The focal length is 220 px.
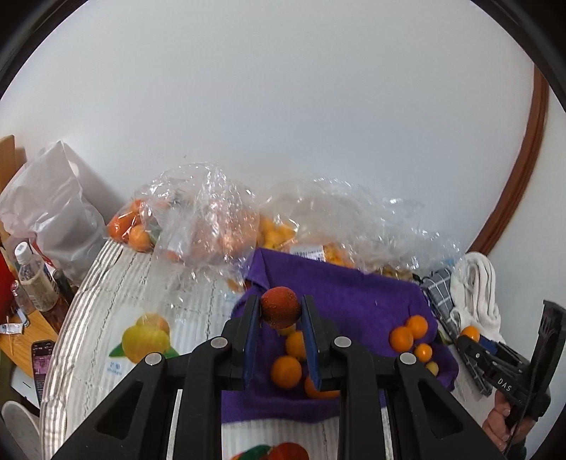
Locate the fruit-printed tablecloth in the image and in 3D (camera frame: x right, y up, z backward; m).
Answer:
[105, 318], at (-0.198, -0.083, -0.178)

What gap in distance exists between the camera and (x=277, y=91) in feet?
0.920

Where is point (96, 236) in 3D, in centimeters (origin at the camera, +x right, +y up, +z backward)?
(-36.2, 1.9, -31.7)

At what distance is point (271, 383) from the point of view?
0.186 m

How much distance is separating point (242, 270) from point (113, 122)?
0.369 m

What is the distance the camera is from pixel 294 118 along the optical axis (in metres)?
0.311

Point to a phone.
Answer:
(40, 364)

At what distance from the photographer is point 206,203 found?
274 millimetres

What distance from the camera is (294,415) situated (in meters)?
0.162

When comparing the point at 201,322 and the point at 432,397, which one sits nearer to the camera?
the point at 432,397

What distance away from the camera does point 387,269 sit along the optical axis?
38.6cm

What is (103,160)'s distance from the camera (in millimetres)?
305

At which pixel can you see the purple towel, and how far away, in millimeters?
(353, 304), 325 millimeters

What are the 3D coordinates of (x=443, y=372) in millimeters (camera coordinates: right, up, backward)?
(266, -205, -231)

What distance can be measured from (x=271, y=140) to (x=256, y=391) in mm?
347

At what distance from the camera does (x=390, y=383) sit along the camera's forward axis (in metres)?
0.060

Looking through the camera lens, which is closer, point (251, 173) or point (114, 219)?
point (114, 219)

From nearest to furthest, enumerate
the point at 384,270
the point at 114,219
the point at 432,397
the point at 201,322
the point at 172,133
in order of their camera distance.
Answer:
the point at 432,397 < the point at 201,322 < the point at 114,219 < the point at 172,133 < the point at 384,270

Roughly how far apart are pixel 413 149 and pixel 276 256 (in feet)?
1.138

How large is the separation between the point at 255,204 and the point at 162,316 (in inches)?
8.11

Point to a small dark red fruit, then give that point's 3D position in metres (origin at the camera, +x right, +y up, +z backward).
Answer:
[281, 307], at (0.001, -0.033, -0.113)
